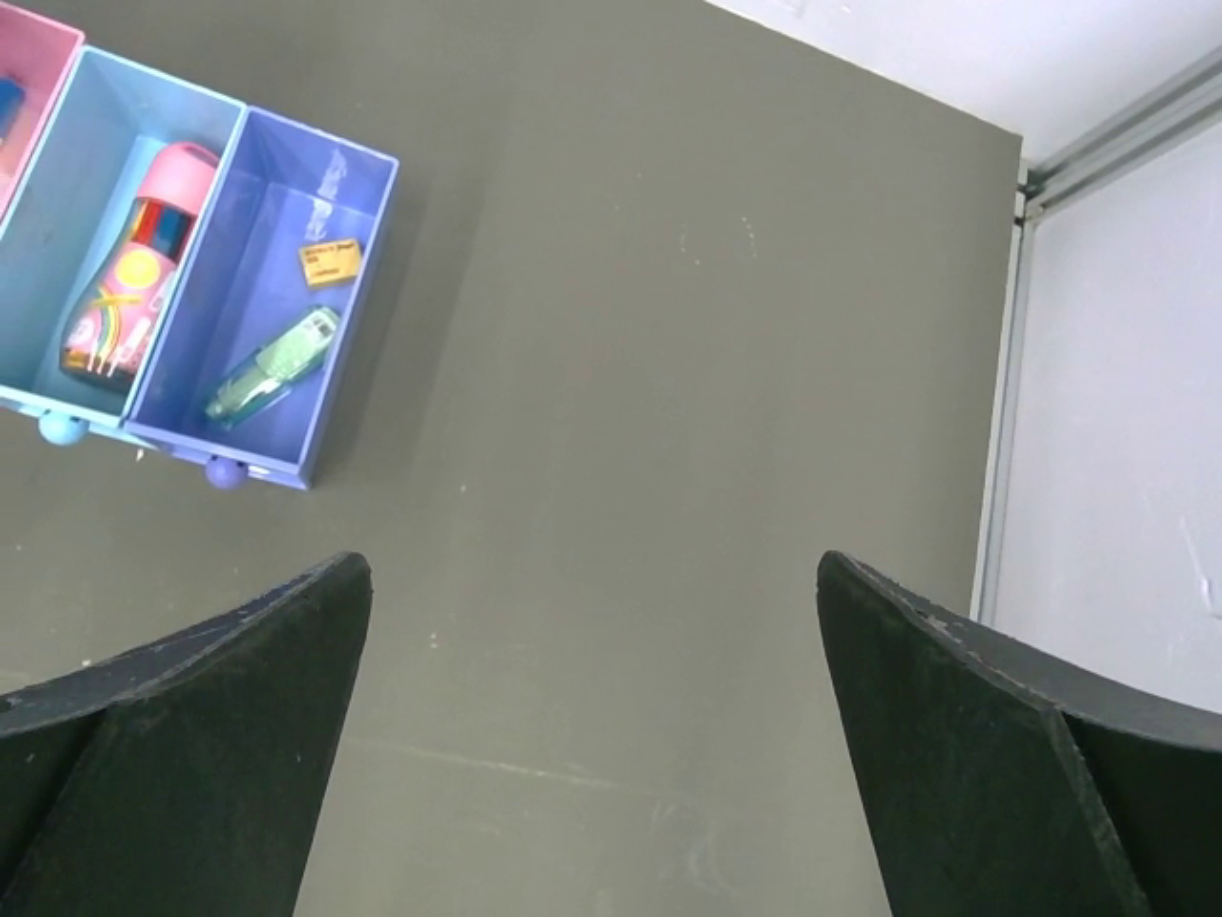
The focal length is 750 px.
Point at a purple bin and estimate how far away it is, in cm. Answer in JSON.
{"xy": [298, 186], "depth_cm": 42.0}
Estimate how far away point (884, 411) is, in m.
0.512
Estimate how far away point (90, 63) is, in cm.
34.9
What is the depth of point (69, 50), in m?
0.356
